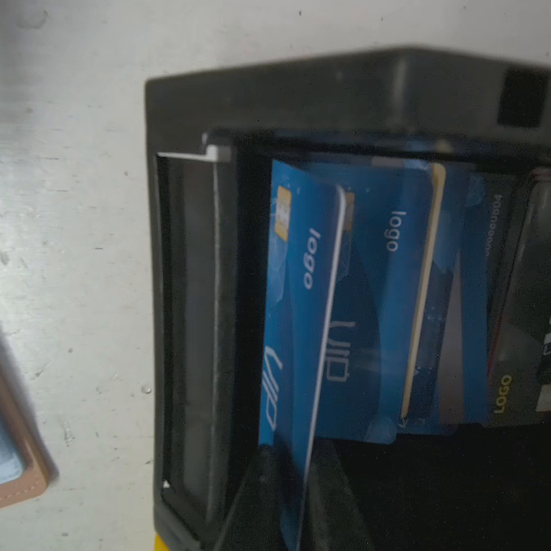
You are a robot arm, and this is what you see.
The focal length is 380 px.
how much to nudge the hand left or right for the black bin at (346, 74)
No need to be exact.
Answer:
Right 7 millimeters.
What left-right and up-down translation of the end effector aligns it with the blue credit card at (297, 308), leaving depth alone? No need to be exact.
Answer:
Right 2 millimeters, up 42 millimeters.
Which way in the onboard image, up or down, gets the tool pointing at the black bin at (346, 74)?
Answer:
Up.
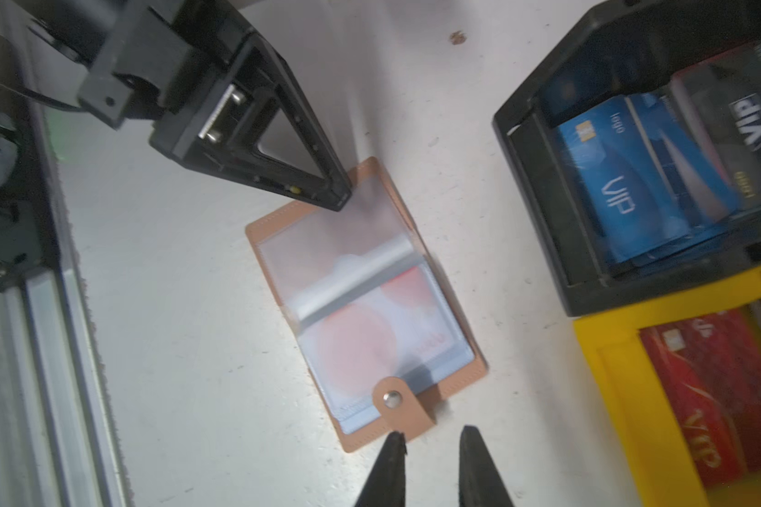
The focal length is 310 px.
how much to nudge the hand left or right for the black bin at (536, 202)
No need to be exact.
Answer:
Right 66 millimeters.
Which way in the onboard image, up or down, gets the tool pointing at the black bin at (536, 202)?
Answer:
Up.
